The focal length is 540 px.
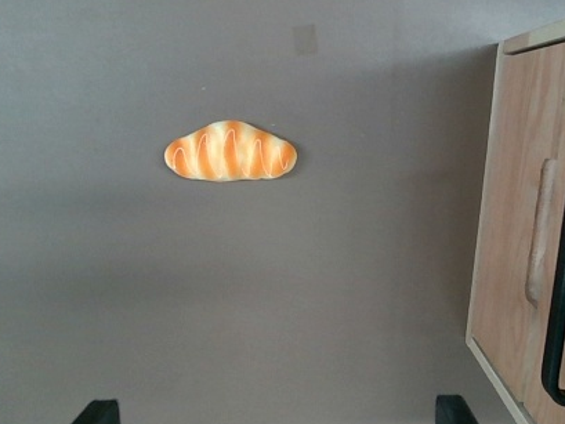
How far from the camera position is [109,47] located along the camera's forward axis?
572 millimetres

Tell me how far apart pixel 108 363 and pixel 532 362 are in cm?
46.4

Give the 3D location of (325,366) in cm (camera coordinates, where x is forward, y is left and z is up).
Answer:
(62.4, -5.1, -18.1)

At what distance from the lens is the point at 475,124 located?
0.562m

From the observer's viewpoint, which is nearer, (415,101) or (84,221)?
(415,101)

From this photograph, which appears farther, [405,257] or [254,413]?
[254,413]

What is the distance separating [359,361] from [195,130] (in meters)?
0.321

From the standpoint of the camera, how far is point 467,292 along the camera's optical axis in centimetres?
59.8

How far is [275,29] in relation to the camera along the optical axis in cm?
55.8

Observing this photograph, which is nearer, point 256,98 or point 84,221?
point 256,98

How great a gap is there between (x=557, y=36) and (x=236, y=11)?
0.310 m

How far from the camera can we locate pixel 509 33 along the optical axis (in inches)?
21.39

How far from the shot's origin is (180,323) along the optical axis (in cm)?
62.6

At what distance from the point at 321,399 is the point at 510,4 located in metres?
0.486

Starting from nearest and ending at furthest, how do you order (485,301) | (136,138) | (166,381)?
(485,301)
(136,138)
(166,381)

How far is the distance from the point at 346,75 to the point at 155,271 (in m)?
0.303

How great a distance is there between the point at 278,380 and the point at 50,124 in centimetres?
38.3

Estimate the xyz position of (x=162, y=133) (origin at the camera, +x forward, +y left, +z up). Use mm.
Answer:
(586, 129, 85)

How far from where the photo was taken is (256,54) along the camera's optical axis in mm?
564

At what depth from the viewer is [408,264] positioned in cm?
59.5

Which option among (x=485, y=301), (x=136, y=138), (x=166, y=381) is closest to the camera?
(x=485, y=301)

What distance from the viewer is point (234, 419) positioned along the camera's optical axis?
0.644 meters

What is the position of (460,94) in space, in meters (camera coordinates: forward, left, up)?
(0.558, -0.190, 0.125)
